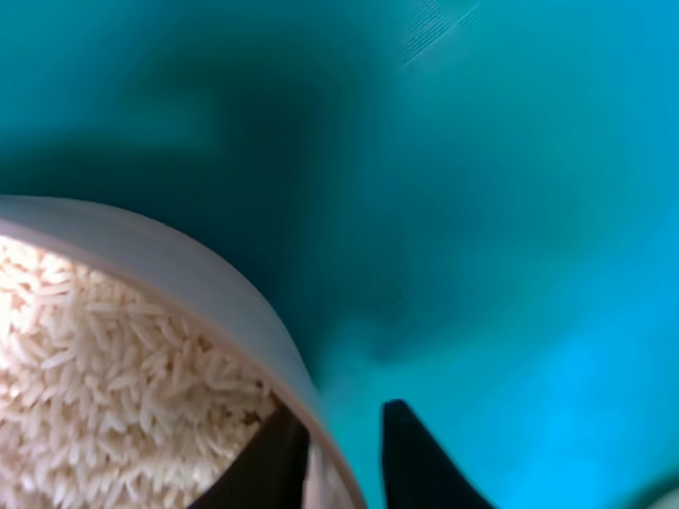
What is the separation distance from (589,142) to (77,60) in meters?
0.105

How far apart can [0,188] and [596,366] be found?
142 millimetres

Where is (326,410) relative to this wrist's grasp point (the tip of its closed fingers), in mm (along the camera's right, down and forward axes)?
(-4, 4, 17)

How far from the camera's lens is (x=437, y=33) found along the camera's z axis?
8.9cm

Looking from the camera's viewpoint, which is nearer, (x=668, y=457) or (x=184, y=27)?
(x=184, y=27)

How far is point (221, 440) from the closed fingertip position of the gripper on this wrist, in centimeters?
2.6

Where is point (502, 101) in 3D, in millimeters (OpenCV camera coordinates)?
(34, -32, 94)

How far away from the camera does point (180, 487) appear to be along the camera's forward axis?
9.7 centimetres

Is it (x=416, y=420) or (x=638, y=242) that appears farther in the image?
(x=638, y=242)

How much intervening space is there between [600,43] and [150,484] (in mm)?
129

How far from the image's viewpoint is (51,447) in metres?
0.091

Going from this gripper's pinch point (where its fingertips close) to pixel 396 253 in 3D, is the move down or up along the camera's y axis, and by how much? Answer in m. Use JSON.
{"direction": "up", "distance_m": 0.034}

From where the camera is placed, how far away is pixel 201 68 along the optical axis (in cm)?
8.9

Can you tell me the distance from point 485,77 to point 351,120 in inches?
1.12

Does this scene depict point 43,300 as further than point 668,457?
No

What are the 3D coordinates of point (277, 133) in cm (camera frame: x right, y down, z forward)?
(-1.2, -2.5, 9.4)

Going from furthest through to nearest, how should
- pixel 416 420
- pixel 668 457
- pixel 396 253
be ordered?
pixel 668 457 → pixel 396 253 → pixel 416 420

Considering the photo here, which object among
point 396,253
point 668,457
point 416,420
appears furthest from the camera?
point 668,457

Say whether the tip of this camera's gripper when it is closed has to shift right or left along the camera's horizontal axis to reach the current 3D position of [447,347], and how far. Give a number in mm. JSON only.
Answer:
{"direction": "right", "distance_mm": 26}

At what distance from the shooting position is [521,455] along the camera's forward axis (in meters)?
0.124

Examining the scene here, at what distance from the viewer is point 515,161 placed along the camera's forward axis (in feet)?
0.321

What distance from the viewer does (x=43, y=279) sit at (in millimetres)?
87

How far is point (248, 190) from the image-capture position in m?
0.097

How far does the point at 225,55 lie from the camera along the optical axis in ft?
0.290

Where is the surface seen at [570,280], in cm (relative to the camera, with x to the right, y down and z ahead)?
(5.5, 0.6, 10.7)

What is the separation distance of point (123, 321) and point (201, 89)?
0.158 feet

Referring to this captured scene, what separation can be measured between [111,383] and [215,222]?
3.8cm
